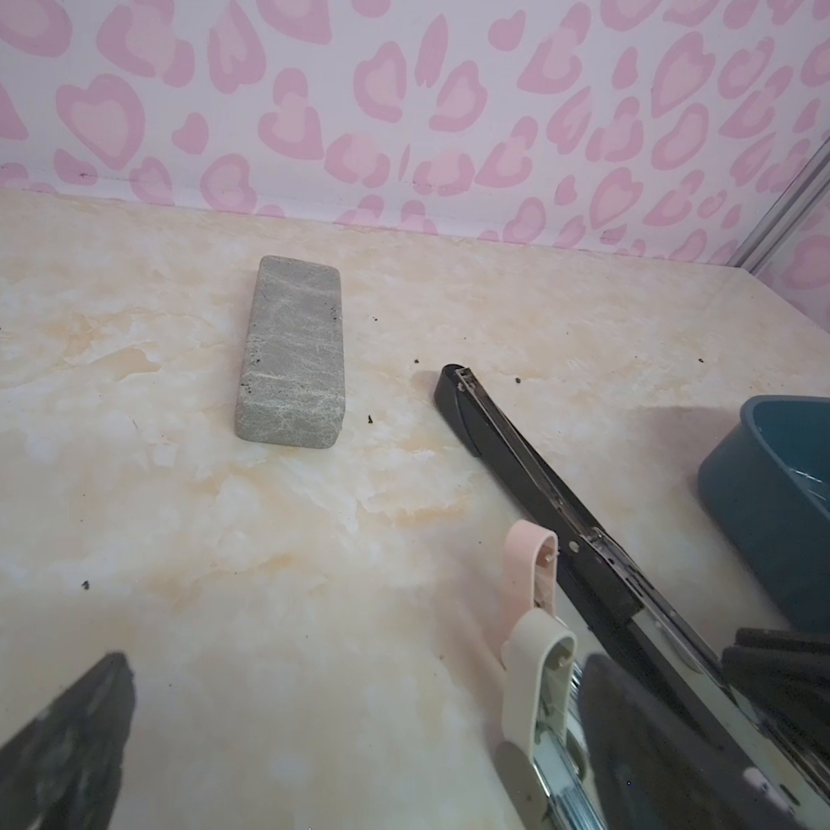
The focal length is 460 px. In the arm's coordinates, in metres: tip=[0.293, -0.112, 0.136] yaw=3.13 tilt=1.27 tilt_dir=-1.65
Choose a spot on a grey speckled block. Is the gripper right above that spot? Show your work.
Grey speckled block: pixel (289, 360)
Going straight down, the gripper lands at: (274, 801)
Offset right in the image ≈ -0.016 m (measured in the arm's xy plane; from this camera angle, the point appears right of the landing spot)
Offset up in the image ≈ 0.205 m
Image right, in the arm's axes = (cos(yaw), sin(yaw)) = (cos(3.13), sin(3.13)) = (-1.000, 0.012)
Image up, in the arm's axes = (-sin(yaw), cos(yaw)) = (-0.012, -1.000)
Move = offset right × image right + offset up × image up = -0.016 × (-1.000, 0.012) + 0.205 × (-0.012, -1.000) = (0.014, -0.205) m
Target = tip + move = (0.293, -0.112) + (0.014, -0.205) = (0.307, -0.317) m
Length of the move = √(0.014² + (-0.205)²) = 0.205 m
Lined up (within 0.02 m)? 0.205 ≥ 0.02, so no
